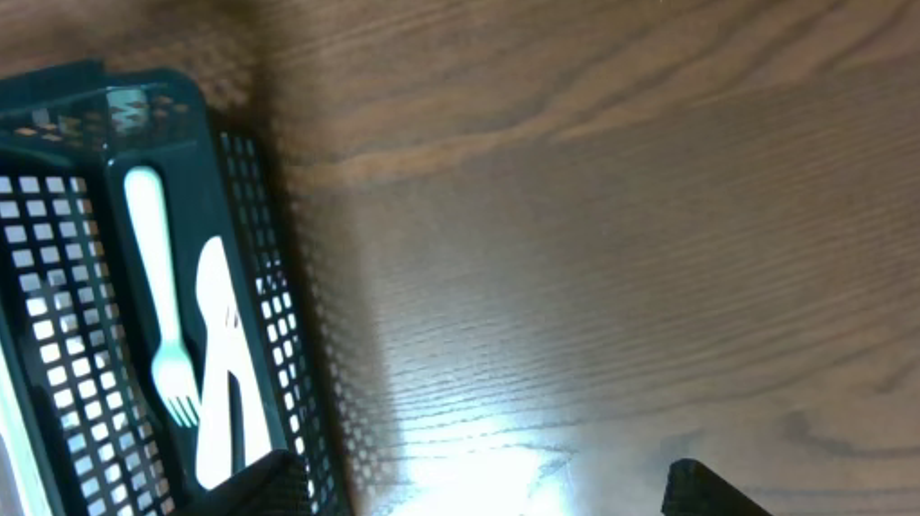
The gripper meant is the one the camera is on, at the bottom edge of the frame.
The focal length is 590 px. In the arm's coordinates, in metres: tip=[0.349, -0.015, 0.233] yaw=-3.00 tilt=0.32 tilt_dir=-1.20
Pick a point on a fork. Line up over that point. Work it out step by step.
Fork: pixel (172, 368)
Going straight down, the gripper lands at: (516, 296)
Offset right in the picture ≈ -0.203 m
Offset up in the picture ≈ -0.044 m
Picture right, in the arm's axes = (cos(yaw), sin(yaw)) = (cos(-3.00), sin(-3.00)) = (-0.990, -0.141)
Picture up, in the arm's axes = (-sin(yaw), cos(yaw)) = (0.141, -0.990)
Move = offset right * picture right + offset up * picture up = -0.203 * (-0.990, -0.141) + (-0.044) * (0.141, -0.990) = (0.195, 0.072) m
Goal = tip + move = (0.349, -0.015) + (0.195, 0.072) = (0.544, 0.057) m
Distance to move = sqrt(0.195^2 + 0.072^2) = 0.208 m
Lined up to begin with (within 0.02 m)? 0.208 >= 0.02, so no
